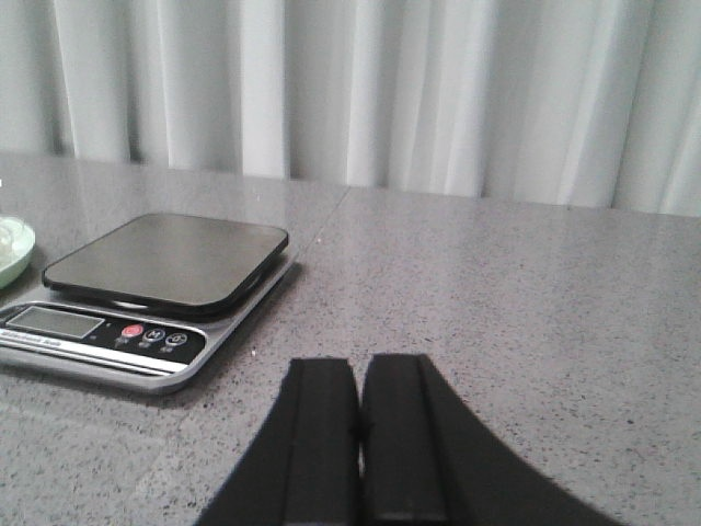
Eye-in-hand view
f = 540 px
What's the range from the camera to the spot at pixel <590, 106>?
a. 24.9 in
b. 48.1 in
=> a.
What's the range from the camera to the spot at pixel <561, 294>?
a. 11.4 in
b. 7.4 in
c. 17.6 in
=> c.
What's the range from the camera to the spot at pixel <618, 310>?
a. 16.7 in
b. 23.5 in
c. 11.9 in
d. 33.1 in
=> a.
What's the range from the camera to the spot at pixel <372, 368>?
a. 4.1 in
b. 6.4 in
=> a.
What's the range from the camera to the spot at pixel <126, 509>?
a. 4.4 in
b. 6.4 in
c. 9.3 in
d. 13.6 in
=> c.
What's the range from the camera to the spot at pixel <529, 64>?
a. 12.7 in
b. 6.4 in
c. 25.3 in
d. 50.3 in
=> c.
